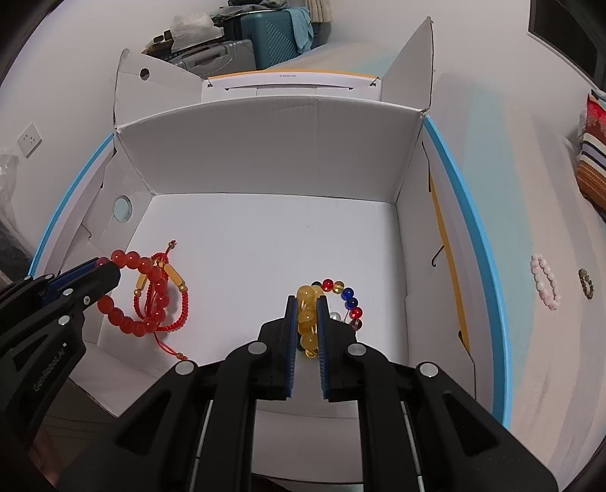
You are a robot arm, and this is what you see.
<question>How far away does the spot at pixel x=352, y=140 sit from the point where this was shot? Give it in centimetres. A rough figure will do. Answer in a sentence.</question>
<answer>The z-distance from the camera to the spot at pixel x=352, y=140 is 20 cm.</answer>
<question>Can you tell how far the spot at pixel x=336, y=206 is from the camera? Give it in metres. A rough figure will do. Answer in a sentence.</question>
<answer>The spot at pixel x=336, y=206 has a depth from the camera of 0.25 m.</answer>
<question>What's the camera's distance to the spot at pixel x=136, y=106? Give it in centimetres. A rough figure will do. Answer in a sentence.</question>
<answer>In camera coordinates, the spot at pixel x=136, y=106 has a depth of 20 cm.</answer>
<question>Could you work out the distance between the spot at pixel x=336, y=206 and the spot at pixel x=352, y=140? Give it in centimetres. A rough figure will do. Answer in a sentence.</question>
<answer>The distance from the spot at pixel x=336, y=206 to the spot at pixel x=352, y=140 is 8 cm.</answer>
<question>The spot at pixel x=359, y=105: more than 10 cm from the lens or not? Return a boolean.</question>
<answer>True</answer>
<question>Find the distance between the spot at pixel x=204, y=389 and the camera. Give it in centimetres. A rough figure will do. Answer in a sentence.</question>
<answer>The estimated depth of the spot at pixel x=204, y=389 from the camera is 6 cm.</answer>
